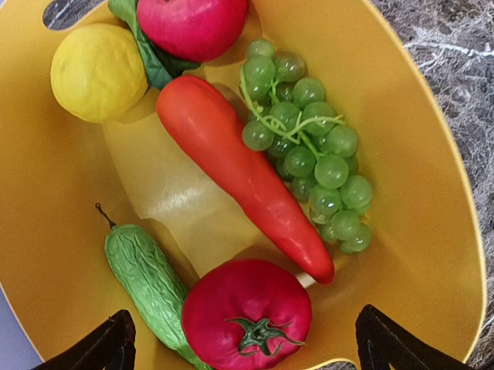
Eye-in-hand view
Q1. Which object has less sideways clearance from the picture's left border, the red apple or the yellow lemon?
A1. The yellow lemon.

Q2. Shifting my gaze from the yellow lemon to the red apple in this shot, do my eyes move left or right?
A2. Right.

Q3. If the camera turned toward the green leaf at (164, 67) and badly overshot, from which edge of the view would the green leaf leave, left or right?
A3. Right.

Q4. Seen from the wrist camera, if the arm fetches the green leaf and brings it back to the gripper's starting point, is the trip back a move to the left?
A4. No.

